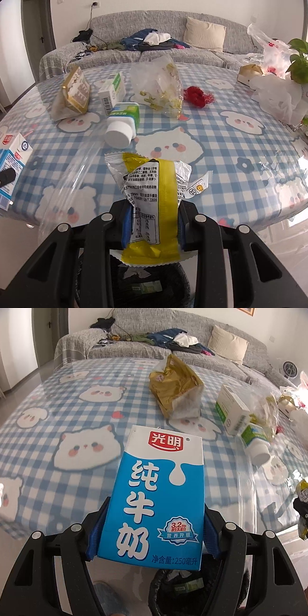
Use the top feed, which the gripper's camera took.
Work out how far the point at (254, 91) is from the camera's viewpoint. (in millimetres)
384 mm.
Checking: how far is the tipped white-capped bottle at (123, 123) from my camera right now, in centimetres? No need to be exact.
19 cm.
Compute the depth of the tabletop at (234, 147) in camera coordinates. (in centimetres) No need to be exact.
21 cm.
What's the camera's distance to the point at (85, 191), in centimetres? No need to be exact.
17 cm.
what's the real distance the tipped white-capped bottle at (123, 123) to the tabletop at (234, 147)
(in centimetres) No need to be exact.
18 cm.
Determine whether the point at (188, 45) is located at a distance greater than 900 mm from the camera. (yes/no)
Yes.
